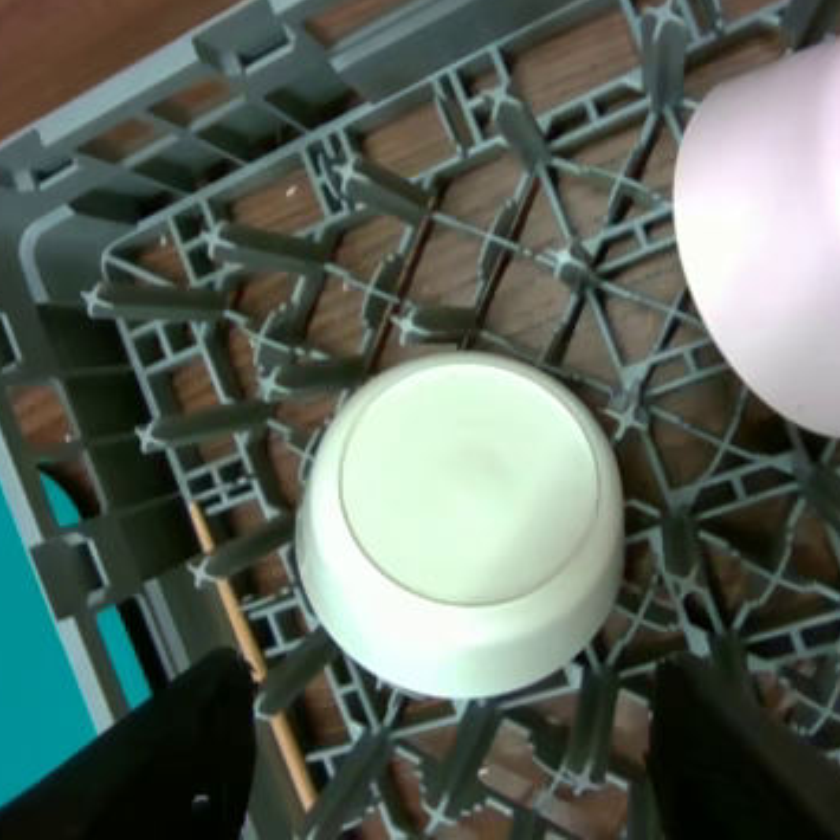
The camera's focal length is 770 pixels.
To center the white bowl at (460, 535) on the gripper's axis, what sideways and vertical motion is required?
right 2mm and down 59mm
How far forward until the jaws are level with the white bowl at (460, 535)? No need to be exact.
about 122mm
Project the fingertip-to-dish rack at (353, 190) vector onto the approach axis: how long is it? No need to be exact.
about 183mm
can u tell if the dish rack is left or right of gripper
left
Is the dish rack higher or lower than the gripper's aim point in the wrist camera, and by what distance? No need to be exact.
up 33mm
